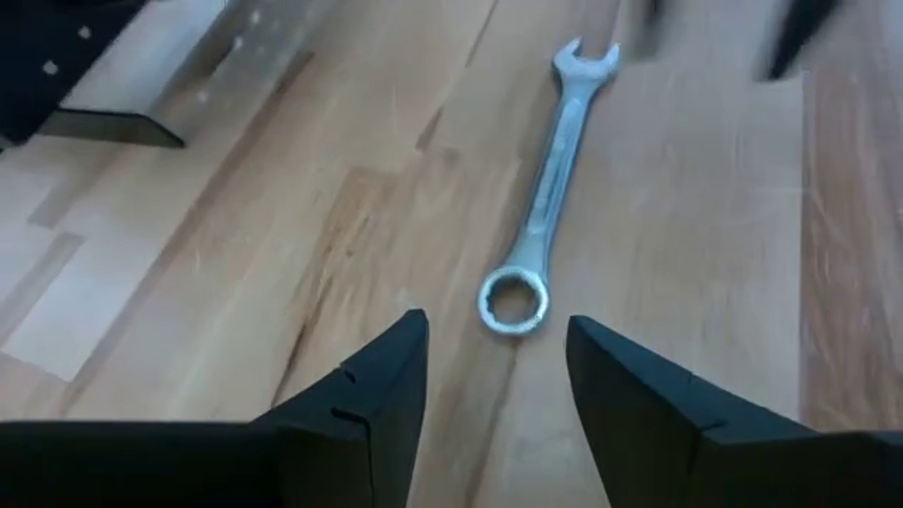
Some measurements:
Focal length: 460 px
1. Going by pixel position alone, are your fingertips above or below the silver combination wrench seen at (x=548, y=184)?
below
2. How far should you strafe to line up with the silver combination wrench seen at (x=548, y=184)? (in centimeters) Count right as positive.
+2.1
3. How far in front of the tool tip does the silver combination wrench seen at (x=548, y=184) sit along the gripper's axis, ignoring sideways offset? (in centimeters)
6.0
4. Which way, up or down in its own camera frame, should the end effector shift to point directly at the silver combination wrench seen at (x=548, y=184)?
up
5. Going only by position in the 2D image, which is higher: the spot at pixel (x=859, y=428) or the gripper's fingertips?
the gripper's fingertips
